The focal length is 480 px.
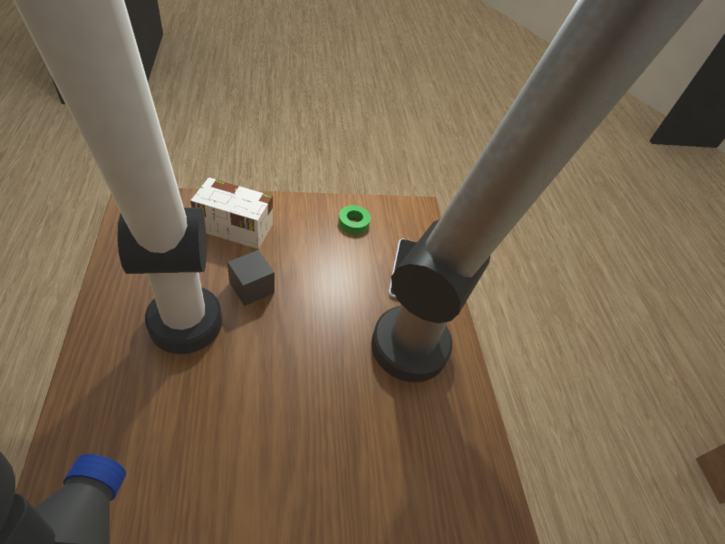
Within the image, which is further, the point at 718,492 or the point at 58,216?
the point at 58,216

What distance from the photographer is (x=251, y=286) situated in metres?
0.756

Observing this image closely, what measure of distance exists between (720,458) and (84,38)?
68.67 inches

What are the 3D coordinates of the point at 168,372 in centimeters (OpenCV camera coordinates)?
(-27.9, 14.4, 69.3)

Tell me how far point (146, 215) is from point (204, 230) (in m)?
0.139

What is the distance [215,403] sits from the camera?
673 millimetres

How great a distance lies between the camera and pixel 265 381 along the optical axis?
0.706 m

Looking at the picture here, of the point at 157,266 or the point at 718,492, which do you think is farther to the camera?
the point at 718,492

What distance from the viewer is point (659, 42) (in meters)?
0.340

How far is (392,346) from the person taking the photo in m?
0.732

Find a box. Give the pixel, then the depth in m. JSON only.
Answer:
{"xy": [235, 212], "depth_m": 0.813}

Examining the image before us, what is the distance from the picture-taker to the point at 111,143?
39.4 cm

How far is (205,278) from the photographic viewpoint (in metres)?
0.807

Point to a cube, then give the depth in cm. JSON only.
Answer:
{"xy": [251, 277], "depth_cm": 75.3}

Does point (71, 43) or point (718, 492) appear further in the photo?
point (718, 492)

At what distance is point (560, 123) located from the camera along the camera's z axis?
39.7 centimetres

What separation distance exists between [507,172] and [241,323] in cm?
48.3

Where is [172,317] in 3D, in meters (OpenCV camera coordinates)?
(-0.266, 0.064, 0.678)

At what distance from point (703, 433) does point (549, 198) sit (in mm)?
1095
